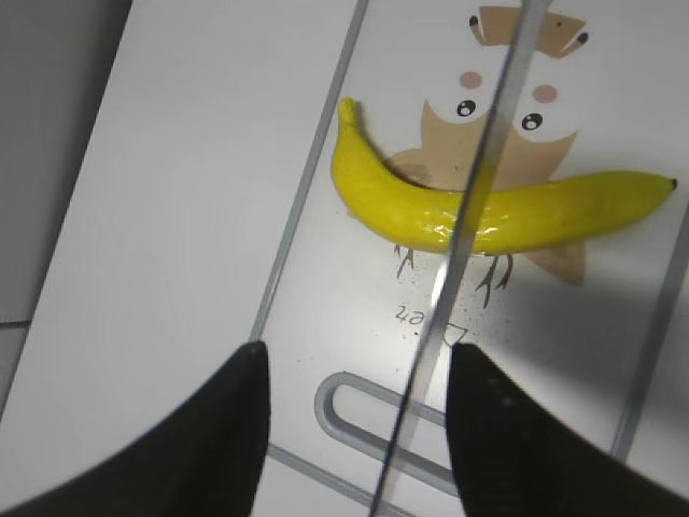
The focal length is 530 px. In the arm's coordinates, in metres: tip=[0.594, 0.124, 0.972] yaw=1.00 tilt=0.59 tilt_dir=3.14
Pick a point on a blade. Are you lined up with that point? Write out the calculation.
Blade: at (473, 195)
Going straight down, the gripper lands at: (468, 343)
Offset right in the picture ≈ 0.009 m
Offset up in the picture ≈ 0.077 m
Picture right, in the arm's axes = (cos(yaw), sin(yaw)) = (cos(1.00), sin(1.00)) = (0.540, 0.841)
Picture up, in the arm's axes = (-sin(yaw), cos(yaw)) = (-0.841, 0.540)
Move = offset right × picture right + offset up × picture up = 0.009 × (0.540, 0.841) + 0.077 × (-0.841, 0.540) = (-0.060, 0.049) m
New position = tip + move = (0.594, 0.124) + (-0.060, 0.049) = (0.534, 0.173) m
Distance to move = √((-0.060)² + 0.049²) = 0.077 m
Lined up (within 0.02 m)? 0.077 ≥ 0.02, so no
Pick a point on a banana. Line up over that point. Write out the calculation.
Banana: at (409, 210)
Going straight down, the gripper lands at: (468, 343)
Offset right in the picture ≈ -0.026 m
Offset up in the picture ≈ 0.071 m
Picture right, in the arm's axes = (cos(yaw), sin(yaw)) = (cos(1.00), sin(1.00)) = (0.540, 0.841)
Picture up, in the arm's axes = (-sin(yaw), cos(yaw)) = (-0.841, 0.540)
Move = offset right × picture right + offset up × picture up = -0.026 × (0.540, 0.841) + 0.071 × (-0.841, 0.540) = (-0.074, 0.016) m
New position = tip + move = (0.594, 0.124) + (-0.074, 0.016) = (0.520, 0.140) m
Distance to move = √((-0.074)² + 0.016²) = 0.076 m
Lined up to begin with (within 0.02 m)? 0.076 ≥ 0.02, so no
